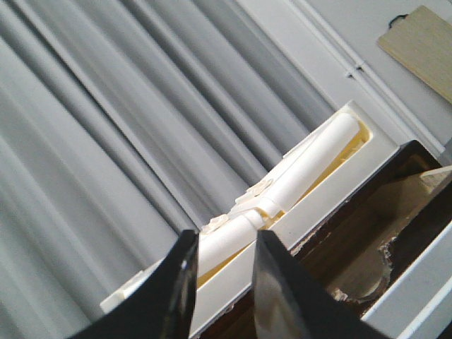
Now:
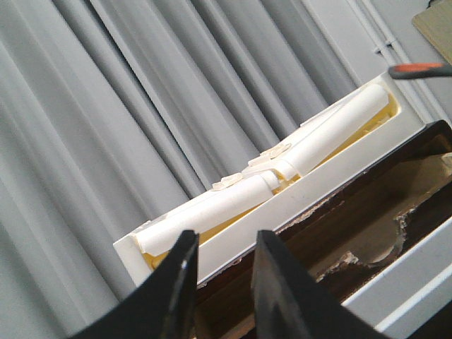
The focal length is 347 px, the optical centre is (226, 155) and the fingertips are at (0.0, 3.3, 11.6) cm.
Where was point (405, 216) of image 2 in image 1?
[388, 245]
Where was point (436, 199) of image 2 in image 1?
[416, 224]
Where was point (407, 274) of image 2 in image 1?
[398, 305]
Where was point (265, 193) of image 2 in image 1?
[252, 234]
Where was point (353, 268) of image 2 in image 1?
[343, 305]
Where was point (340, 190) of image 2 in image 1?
[325, 221]
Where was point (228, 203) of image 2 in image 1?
[216, 247]
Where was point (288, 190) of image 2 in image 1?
[274, 227]
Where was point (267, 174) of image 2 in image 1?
[251, 213]
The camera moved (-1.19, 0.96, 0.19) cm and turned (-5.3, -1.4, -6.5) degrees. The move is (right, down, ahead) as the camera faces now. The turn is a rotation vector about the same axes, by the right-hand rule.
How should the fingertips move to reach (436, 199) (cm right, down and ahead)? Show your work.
In image 1: (416, 224)
Lens distortion: small
Without the rotation = (416, 224) rotated by (5.3, 1.4, 6.5) degrees = (417, 213)
Shift in x = 417 - 436 = -19 px
Pixels from centre = 417 - 226 = 191 px
Depth = (focal length · move right - pixels from centre · move ahead) / shift = (347 · (-1.19) - 191 · 0.19) / (-19) = (-412.93 - 36.29) / (-19) = -449.22 / (-19) = 23.6 cm
Right of the camera ≈ 14.1 cm
Down from the camera ≈ 3.0 cm
From the fingertips = (right, down, depth) - fingertips = (14.1, 3.0, 23.6) - (0.0, 3.3, 11.6) = (14.1, -0.3, 12.0) cm
Between the fingers? no
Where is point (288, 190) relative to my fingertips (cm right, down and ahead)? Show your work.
In image 1: (274, 227)
Lens distortion: small
Without the rotation = (274, 227) rotated by (5.3, 1.4, 6.5) degrees = (275, 200)
Shift in x = 275 - 288 = -13 px
Pixels from centre = 275 - 226 = 49 px
Depth = (focal length · move right - pixels from centre · move ahead) / shift = (347 · (-1.19) - 49 · 0.19) / (-13) = (-412.93 - 9.31) / (-13) = -422.24 / (-13) = 32.5 cm
Right of the camera = (x - centre x) · depth / focal length = (288 - 226) · 32.5 / 347 = 5.8 cm
Down from the camera = (y - centre y) · depth / focal length = (190 - 155) · 32.5 / 347 = 3.3 cm
From the fingertips = (right, down, depth) - fingertips = (5.8, 3.3, 32.5) - (0.0, 3.3, 11.6) = (5.8, 0.0, 20.9) cm
Between the fingers? no
